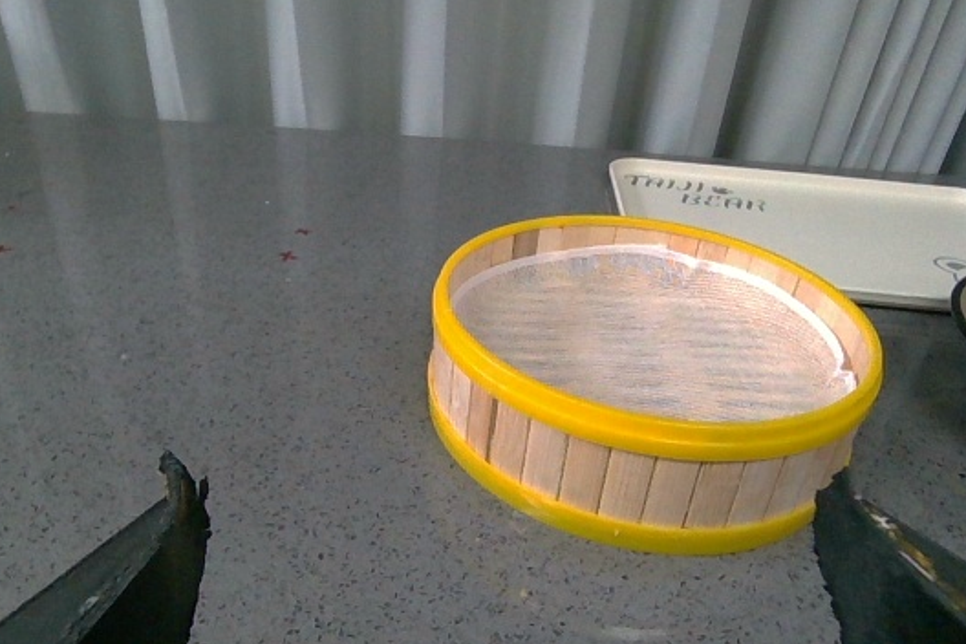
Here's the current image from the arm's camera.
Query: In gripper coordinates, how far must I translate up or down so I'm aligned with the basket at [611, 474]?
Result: 11.9 centimetres down
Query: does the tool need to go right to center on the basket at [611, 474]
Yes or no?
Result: yes
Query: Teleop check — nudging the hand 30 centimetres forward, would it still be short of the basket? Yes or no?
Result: no
